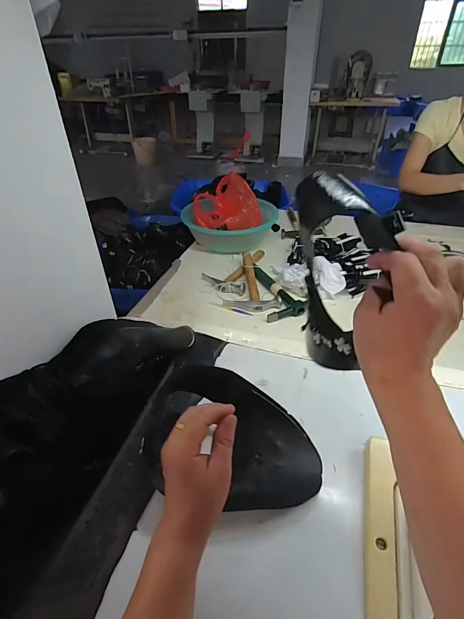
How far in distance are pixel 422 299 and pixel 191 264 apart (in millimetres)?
827

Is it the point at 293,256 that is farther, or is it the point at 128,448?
the point at 293,256

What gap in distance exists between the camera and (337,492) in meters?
0.432

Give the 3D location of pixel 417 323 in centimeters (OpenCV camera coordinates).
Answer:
(13.1, 1.0, 24.3)

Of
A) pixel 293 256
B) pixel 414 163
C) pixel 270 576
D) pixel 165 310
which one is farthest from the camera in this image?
pixel 414 163

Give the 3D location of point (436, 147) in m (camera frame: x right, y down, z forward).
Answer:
(0.726, -0.575, 1.220)

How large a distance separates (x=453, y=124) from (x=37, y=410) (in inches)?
57.80

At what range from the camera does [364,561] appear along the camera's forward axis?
0.371 m

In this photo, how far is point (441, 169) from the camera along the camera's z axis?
119.1cm

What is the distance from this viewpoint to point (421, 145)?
1211 millimetres

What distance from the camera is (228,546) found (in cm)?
37.3

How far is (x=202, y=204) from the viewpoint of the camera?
1140 mm

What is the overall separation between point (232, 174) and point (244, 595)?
1060 millimetres

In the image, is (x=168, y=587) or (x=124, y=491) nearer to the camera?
(x=168, y=587)

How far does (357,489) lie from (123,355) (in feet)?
1.451

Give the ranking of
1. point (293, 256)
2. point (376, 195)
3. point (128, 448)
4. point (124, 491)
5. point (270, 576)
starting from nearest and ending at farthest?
1. point (270, 576)
2. point (124, 491)
3. point (128, 448)
4. point (293, 256)
5. point (376, 195)

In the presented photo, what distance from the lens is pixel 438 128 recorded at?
1.198 meters

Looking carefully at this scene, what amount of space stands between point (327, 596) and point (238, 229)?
899 mm

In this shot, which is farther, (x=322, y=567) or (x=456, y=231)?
(x=456, y=231)

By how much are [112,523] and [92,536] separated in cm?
2.4

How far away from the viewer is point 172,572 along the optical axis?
0.296 metres

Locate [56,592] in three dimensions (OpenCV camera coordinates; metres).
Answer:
(-0.182, 0.292, 0.354)

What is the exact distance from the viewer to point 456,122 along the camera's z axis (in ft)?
3.850
